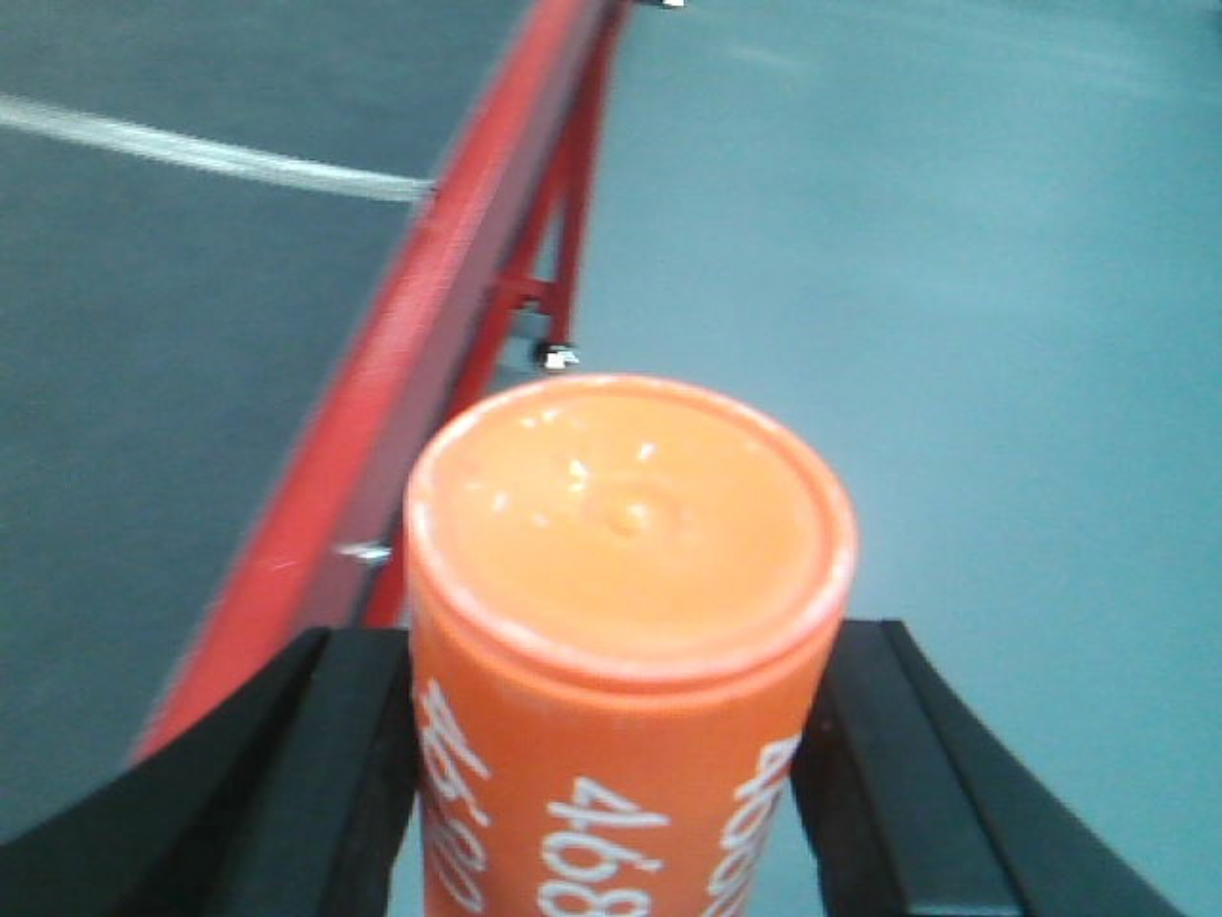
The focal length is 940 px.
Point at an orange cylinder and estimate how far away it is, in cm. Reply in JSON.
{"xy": [631, 505], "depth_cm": 10.0}
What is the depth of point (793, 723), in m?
0.097
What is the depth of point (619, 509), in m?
0.100
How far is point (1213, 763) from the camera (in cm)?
133.0
